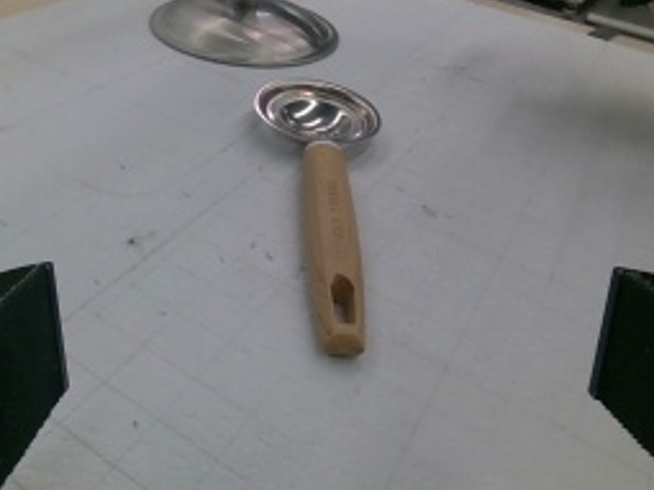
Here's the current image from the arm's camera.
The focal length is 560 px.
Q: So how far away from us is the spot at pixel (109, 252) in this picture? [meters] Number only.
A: 0.227
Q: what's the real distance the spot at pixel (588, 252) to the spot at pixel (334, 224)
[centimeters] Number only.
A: 13.5
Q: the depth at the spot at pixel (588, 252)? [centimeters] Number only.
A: 28.9
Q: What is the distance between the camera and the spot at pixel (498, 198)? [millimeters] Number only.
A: 313
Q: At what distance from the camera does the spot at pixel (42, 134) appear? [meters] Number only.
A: 0.285
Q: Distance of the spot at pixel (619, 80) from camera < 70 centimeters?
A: yes
